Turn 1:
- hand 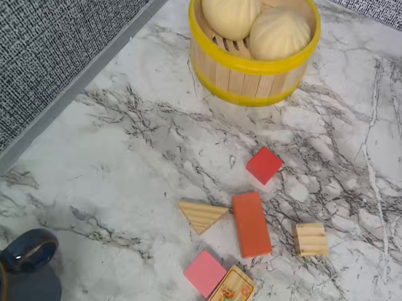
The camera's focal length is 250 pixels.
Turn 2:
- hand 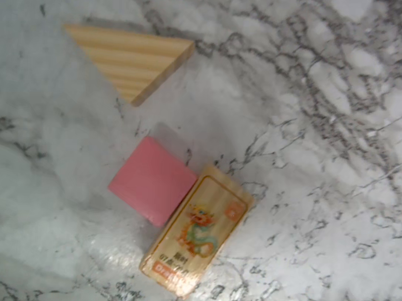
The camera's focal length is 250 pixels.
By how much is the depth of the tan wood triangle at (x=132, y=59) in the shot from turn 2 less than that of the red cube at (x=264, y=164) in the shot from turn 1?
17.2 centimetres
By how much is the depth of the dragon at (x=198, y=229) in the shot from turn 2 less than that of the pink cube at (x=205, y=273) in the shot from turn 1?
11.2 centimetres
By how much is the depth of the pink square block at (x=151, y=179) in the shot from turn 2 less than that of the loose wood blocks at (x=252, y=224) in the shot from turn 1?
13.7 centimetres
